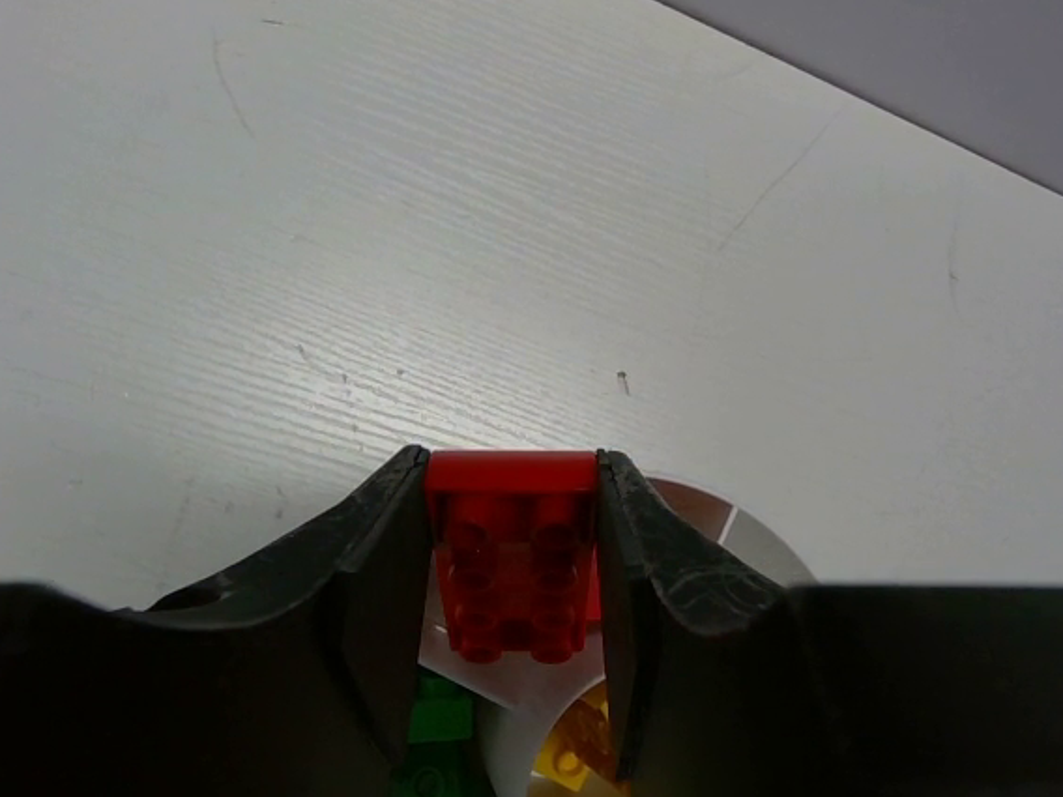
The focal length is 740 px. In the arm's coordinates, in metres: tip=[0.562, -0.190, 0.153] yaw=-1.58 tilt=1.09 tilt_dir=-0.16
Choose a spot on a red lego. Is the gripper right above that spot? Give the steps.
Red lego: at (511, 513)
Going straight down, the gripper lands at: (515, 467)
Gap right in the picture: about -0.003 m
Gap up in the picture: about -0.010 m
Picture right, in the arm's axes = (cos(yaw), sin(yaw)) = (cos(-1.58), sin(-1.58)) = (-0.009, -1.000)
Picture up, in the arm's axes = (-sin(yaw), cos(yaw)) = (1.000, -0.009)
Move = gap right * picture right + gap up * picture up = -0.003 * (-0.009, -1.000) + (-0.010) * (1.000, -0.009) = (-0.010, 0.003) m
New position = tip + move = (0.562, -0.190) + (-0.010, 0.003) = (0.552, -0.187) m
Length of the move = sqrt((-0.010)^2 + 0.003^2) = 0.010 m
Lined up (within 0.02 m)? 0.010 < 0.02, so yes
